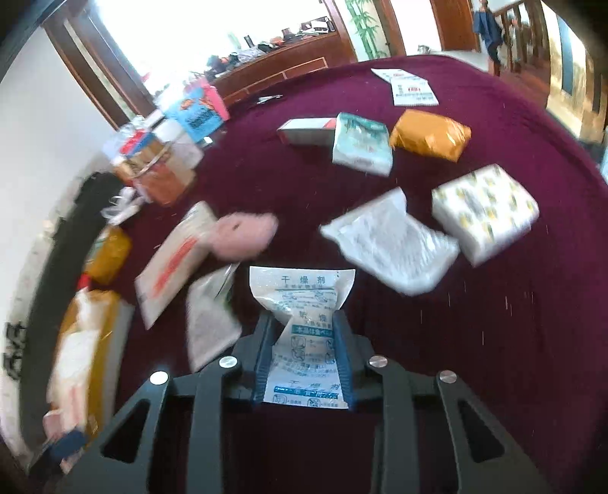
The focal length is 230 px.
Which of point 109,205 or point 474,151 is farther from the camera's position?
point 109,205

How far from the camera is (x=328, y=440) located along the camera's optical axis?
0.101 metres

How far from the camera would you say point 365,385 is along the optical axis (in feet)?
0.226

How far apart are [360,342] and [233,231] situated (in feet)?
0.432

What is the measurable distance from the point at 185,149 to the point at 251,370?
42.0 cm

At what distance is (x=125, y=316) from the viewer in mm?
219

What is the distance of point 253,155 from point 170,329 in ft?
0.823

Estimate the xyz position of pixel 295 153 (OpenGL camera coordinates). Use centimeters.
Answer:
(-0.9, 12.6, -27.0)

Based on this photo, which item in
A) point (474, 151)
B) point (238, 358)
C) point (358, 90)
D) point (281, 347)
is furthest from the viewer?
point (358, 90)

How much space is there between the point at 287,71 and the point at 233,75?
263mm

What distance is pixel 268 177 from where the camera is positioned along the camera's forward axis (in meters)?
0.260

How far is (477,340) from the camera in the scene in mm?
100

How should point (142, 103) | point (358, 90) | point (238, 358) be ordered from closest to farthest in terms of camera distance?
point (238, 358) → point (358, 90) → point (142, 103)

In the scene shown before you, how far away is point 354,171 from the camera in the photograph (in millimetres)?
212

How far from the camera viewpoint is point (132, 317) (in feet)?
0.736

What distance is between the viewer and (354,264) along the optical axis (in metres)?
0.158

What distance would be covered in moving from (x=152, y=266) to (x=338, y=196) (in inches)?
7.85

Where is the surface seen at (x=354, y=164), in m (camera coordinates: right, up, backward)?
(0.046, 0.080, -0.193)

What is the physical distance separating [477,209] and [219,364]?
164 millimetres

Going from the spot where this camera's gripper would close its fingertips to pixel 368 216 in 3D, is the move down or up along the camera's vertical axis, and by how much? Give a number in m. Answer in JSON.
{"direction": "up", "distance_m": 0.064}

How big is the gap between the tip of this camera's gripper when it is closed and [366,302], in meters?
0.041

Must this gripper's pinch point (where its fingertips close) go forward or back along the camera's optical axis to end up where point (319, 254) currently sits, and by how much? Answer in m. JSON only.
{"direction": "forward", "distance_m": 0.045}

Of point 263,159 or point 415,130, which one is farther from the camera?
point 263,159

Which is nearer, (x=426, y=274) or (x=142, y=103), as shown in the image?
(x=426, y=274)

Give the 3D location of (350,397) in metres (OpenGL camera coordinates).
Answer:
(0.016, -0.048, -0.067)

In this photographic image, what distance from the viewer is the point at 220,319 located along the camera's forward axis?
15.2cm

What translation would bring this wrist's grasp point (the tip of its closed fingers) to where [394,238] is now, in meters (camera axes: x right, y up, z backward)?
(0.055, 0.047, -0.006)
